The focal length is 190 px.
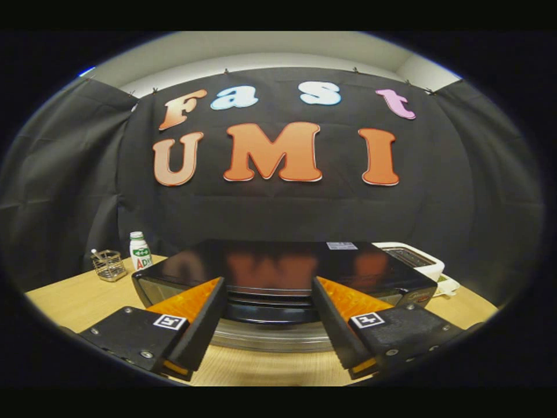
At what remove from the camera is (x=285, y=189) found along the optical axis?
0.711m

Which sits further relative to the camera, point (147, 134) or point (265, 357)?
point (147, 134)

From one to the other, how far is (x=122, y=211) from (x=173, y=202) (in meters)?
0.380

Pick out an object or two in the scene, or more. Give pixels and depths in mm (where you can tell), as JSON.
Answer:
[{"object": "desk", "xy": [73, 299]}, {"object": "toaster oven", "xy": [282, 270], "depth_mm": 207}]

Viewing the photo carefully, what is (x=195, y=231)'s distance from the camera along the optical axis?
2.526 ft

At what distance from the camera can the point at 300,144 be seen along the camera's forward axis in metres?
0.687

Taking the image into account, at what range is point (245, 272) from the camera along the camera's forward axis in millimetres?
197

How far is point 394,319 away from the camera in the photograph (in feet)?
0.212

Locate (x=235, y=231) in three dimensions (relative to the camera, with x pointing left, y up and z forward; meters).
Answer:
(0.174, -0.106, 0.747)

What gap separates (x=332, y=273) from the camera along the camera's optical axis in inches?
7.58

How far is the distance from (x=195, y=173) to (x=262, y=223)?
379 mm

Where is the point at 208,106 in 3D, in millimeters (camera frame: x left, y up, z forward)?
(319, 553, 717)

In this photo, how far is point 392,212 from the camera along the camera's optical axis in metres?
0.670

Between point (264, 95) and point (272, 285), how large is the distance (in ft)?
2.744

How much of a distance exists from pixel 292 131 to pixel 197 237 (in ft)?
2.117

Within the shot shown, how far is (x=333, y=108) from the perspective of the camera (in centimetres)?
66.2

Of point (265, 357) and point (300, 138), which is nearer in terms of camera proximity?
point (265, 357)

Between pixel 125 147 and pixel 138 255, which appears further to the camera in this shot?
pixel 125 147
